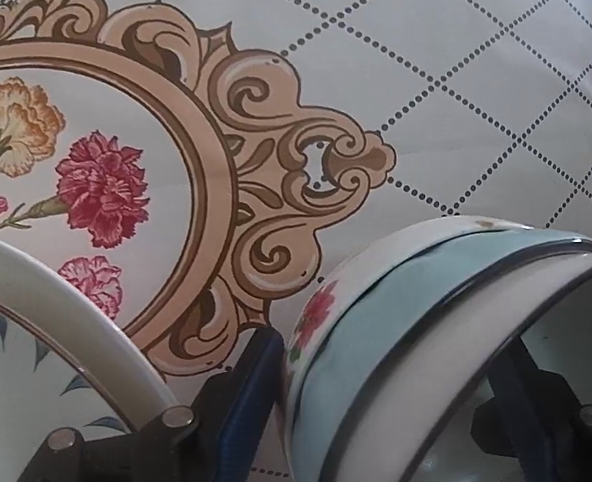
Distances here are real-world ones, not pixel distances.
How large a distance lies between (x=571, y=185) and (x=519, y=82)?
79mm

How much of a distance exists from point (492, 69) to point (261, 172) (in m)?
0.140

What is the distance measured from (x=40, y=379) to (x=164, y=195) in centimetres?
9.9

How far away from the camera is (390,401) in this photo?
74 mm

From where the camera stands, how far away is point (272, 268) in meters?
0.196

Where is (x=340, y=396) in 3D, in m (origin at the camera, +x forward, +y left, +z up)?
(0.086, -0.009, -0.033)

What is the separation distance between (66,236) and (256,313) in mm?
97

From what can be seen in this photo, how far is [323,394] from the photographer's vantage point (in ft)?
0.301

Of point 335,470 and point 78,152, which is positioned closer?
point 335,470

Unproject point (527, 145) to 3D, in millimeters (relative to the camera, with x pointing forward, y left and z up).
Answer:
(215, -134, 56)

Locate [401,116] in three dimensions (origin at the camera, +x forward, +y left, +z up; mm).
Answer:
(196, -51, 62)

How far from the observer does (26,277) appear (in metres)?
0.125

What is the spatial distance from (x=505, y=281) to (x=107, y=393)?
135 mm

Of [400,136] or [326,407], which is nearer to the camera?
[326,407]

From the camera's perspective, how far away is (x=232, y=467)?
0.078 metres

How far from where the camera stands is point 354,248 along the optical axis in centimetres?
20.2

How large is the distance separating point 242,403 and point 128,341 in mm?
67

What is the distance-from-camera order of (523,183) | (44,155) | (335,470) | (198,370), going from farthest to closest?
(523,183) → (198,370) → (44,155) → (335,470)

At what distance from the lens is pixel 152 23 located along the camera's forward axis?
6.44 inches

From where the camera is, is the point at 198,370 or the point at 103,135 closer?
the point at 103,135

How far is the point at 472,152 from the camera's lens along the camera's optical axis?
8.20 inches

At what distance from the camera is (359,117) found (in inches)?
7.56

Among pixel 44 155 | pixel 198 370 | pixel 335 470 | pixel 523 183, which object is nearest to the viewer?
pixel 335 470
